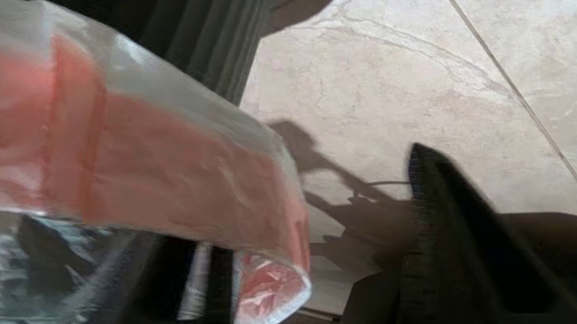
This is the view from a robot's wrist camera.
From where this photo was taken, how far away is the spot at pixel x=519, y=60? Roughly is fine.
32 cm
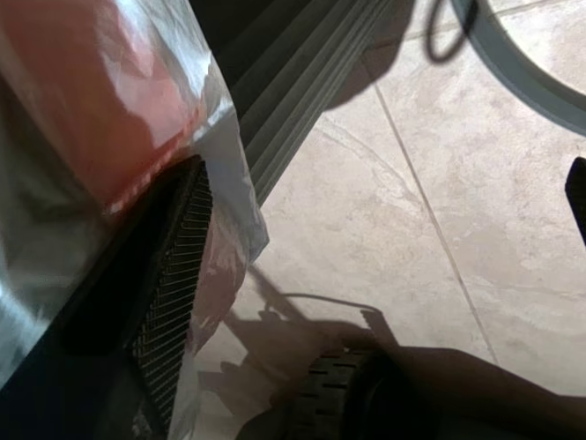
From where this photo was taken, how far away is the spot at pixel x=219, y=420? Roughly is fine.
94 cm
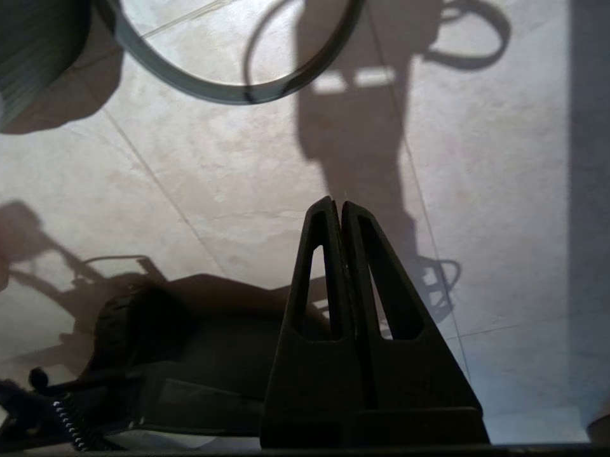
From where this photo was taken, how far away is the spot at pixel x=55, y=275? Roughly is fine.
65 cm
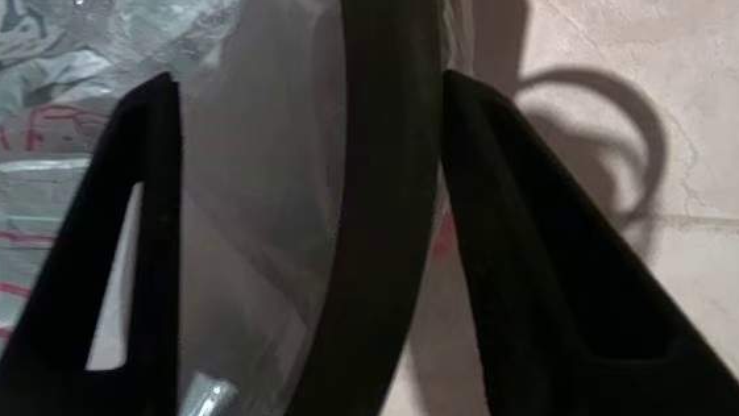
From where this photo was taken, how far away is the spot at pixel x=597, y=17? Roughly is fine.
40 cm
